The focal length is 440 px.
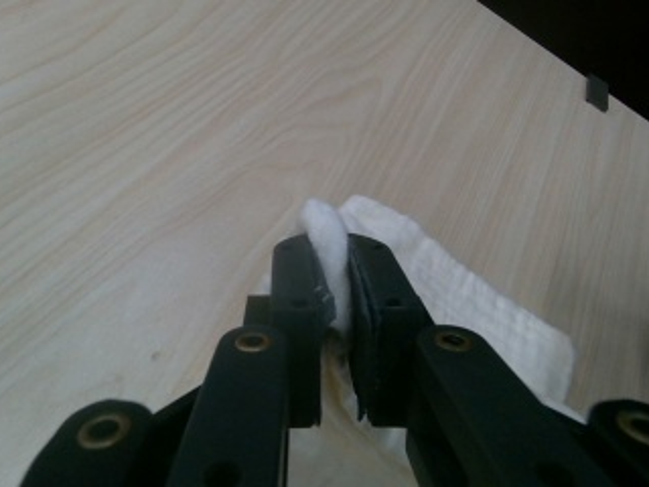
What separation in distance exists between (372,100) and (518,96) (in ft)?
0.47

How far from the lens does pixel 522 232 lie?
10.90 inches

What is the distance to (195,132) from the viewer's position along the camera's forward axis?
0.713 ft

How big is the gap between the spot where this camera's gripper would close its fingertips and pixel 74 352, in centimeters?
10.3

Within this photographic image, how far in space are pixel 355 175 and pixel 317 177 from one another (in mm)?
24

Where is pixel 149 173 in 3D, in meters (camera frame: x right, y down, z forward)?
(-0.081, -0.032, 0.196)

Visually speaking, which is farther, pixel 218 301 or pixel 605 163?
pixel 605 163

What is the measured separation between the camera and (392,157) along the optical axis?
10.44 inches

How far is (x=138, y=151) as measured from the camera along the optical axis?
20.0 cm

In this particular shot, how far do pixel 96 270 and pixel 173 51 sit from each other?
0.14 metres

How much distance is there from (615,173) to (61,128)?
14.85 inches

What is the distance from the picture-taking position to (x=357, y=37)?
0.31 meters

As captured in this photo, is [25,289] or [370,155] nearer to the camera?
[25,289]

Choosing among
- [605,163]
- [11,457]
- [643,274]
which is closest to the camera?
[11,457]

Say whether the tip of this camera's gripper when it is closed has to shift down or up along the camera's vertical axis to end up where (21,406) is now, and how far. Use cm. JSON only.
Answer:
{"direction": "down", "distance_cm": 4.8}

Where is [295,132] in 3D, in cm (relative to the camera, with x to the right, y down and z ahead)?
(-1.7, -6.1, 24.4)

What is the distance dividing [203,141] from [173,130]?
16mm

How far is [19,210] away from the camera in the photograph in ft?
0.54

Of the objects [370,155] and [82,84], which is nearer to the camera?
[82,84]

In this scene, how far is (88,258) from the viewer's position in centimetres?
16.7

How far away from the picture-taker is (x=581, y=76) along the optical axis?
1.360 ft

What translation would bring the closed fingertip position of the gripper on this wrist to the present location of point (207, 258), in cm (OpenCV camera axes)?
(-5.1, 0.0, 7.5)

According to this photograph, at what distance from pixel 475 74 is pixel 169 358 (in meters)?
0.31

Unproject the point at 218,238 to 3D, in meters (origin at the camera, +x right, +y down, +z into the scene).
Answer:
(-0.048, -0.002, 0.194)

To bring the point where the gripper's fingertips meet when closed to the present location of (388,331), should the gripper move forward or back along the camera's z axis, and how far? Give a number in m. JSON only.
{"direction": "back", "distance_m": 0.045}

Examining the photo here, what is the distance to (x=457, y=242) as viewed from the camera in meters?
0.25

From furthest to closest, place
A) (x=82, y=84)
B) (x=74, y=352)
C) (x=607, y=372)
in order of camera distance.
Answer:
(x=607, y=372), (x=82, y=84), (x=74, y=352)
